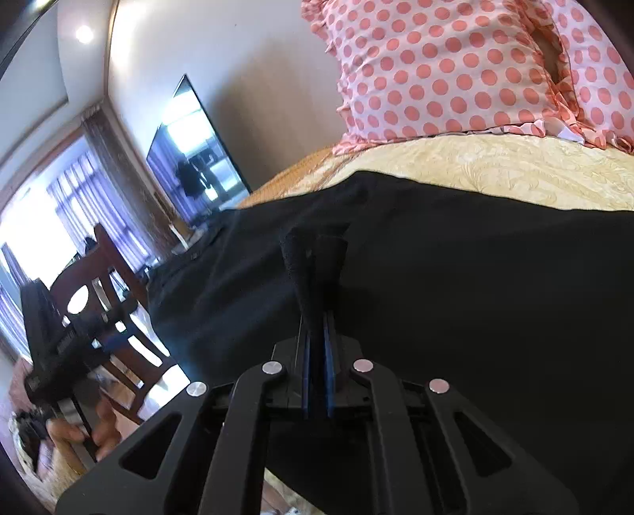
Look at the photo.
<question>Find the depth of the point at <223, 287>. Give it in centimeters.</question>
<answer>21.8 cm</answer>
<question>If you measured from the camera, would the point at <324, 117> or the point at <497, 372> be closer?</question>
<answer>The point at <497, 372></answer>
<question>Which one is closer up, the point at <380, 393> or the point at <135, 306>?</question>
<answer>The point at <380, 393></answer>
<question>What distance separates the point at <302, 137> from the camera in centimeters?</question>
<answer>74.6 cm</answer>
